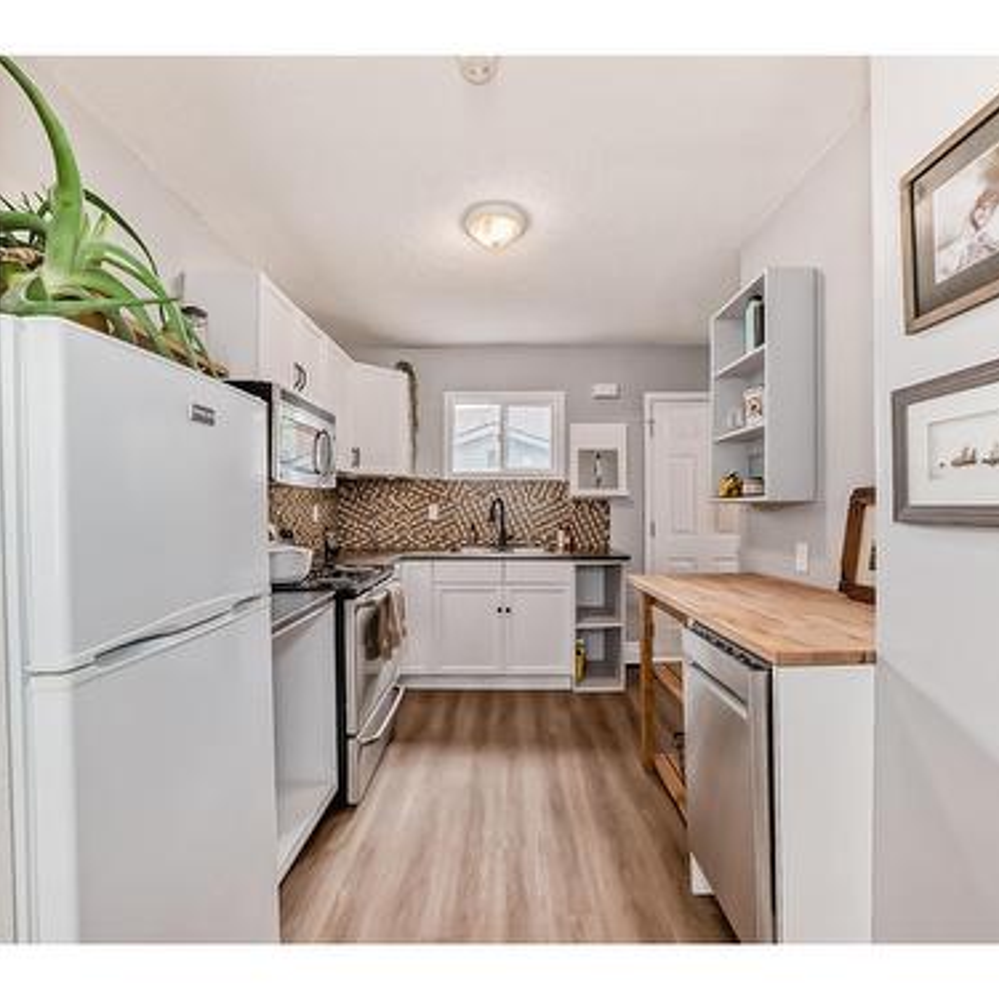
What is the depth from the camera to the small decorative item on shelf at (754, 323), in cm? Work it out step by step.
Edge pixels: (754, 295), (754, 350)
True size across the line of sight ≈ 21.5 cm
Size in pixels = 350 − 295 = 55 px
Focal length ≈ 600 px
Distance from the camera = focal length × true size / size in pixels = 600 × 21.5 / 55 = 234.5 cm
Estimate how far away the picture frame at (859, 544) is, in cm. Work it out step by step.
Edge pixels: (858, 486), (857, 600)
True size across the line of sight ≈ 37.1 cm
Size in pixels = √((858 − 857)² + (600 − 486)²) = 114 px
Distance from the camera = focal length × true size / size in pixels = 600 × 37.1 / 114 = 195.3 cm
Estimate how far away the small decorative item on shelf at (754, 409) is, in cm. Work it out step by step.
Edge pixels: (753, 387), (753, 427)
True size across the line of sight ≈ 16.5 cm
Size in pixels = 427 − 387 = 40 px
Distance from the camera = focal length × true size / size in pixels = 600 × 16.5 / 40 = 247.5 cm
